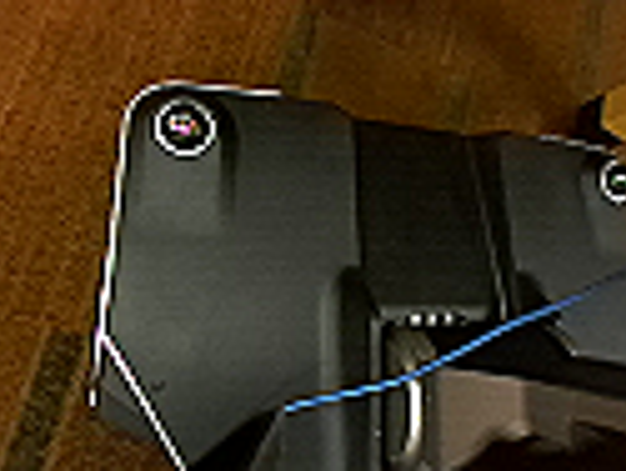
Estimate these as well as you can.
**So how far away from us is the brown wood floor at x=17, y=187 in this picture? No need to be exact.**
around 66 cm

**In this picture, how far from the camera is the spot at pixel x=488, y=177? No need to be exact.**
around 55 cm

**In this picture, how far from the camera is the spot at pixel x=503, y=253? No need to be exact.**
around 52 cm

